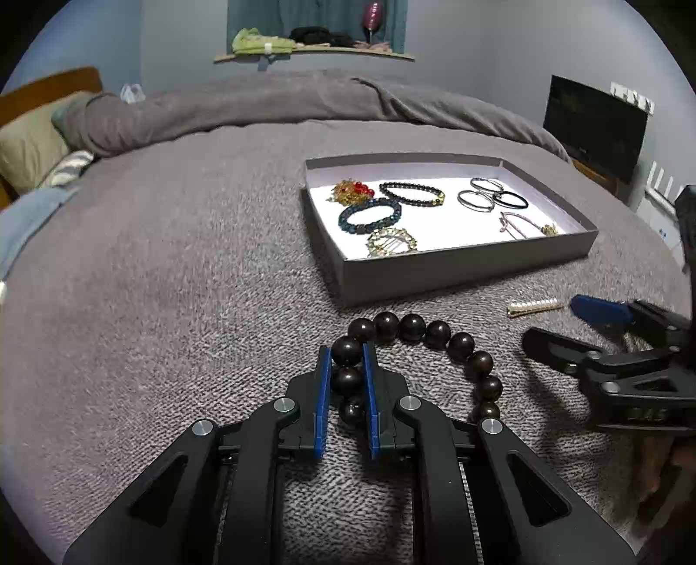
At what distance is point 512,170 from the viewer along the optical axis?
1.008 ft

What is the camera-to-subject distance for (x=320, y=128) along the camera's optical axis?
0.515 metres

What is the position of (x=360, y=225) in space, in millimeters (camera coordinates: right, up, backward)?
(10, 51, -218)

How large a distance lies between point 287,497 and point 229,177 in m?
0.352

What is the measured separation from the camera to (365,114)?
58.6cm

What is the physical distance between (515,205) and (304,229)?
24.9cm

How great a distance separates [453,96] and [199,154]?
0.711m

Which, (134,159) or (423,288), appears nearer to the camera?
(423,288)

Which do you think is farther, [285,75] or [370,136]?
[285,75]

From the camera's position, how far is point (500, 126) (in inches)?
24.69

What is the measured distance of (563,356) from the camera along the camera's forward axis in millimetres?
95

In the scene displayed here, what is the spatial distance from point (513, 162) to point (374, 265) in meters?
0.517

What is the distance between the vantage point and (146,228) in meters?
0.224

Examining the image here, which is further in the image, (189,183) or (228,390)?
(189,183)

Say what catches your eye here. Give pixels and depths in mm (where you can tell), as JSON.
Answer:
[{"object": "shelf", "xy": [313, 50]}, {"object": "grey blanket", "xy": [174, 283], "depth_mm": 171}, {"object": "grey tray", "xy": [457, 261], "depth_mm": 155}, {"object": "dark screen", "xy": [596, 126]}, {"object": "dark wooden bead bracelet", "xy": [440, 337]}]

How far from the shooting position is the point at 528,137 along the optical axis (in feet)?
2.095

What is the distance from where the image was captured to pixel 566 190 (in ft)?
1.210

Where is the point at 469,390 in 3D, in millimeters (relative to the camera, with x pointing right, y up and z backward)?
(61, -52, -119)
